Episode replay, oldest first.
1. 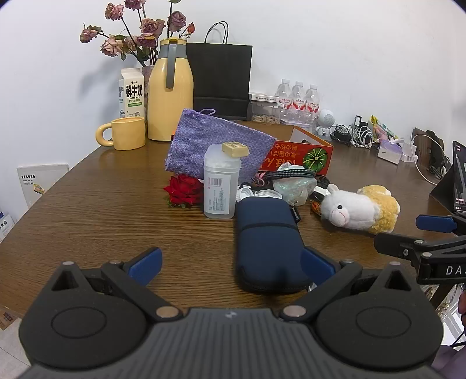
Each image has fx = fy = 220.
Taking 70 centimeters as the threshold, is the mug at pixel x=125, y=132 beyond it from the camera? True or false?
false
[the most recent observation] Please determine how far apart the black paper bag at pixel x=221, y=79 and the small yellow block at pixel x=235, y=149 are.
54.6 centimeters
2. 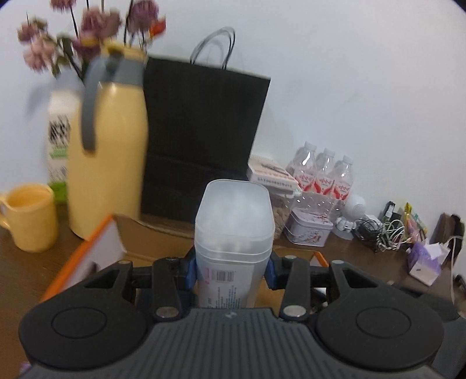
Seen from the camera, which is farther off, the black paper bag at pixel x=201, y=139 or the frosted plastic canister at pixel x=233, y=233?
the black paper bag
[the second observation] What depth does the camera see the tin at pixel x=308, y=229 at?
47.3 centimeters
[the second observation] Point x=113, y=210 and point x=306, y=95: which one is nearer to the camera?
point x=113, y=210
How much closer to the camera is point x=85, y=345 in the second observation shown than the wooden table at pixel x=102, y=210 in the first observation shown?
23.7 centimeters
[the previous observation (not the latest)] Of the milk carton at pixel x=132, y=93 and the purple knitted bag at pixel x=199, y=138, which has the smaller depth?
the purple knitted bag
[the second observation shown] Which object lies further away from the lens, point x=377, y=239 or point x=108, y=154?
point x=377, y=239
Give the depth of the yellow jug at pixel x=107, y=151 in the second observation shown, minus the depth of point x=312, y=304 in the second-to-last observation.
19.9 centimeters
